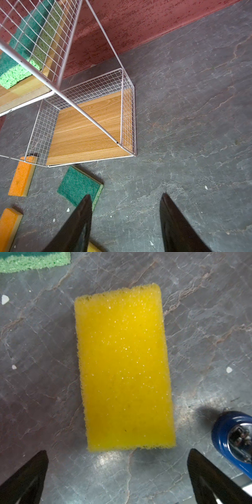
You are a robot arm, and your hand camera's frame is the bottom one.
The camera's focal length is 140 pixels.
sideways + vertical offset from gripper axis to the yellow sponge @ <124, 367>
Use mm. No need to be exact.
right by 7 mm, up by 43 mm

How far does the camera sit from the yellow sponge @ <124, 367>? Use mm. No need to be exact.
112 mm

